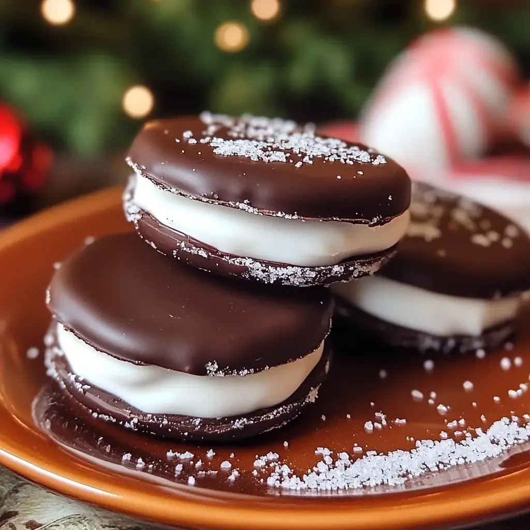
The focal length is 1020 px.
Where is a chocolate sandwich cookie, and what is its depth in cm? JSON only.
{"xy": [266, 200], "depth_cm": 19.1}
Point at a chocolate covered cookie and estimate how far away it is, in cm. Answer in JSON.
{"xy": [181, 344], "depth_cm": 18.4}
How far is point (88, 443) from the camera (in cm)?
18.7
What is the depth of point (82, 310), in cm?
19.2
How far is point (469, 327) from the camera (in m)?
0.231
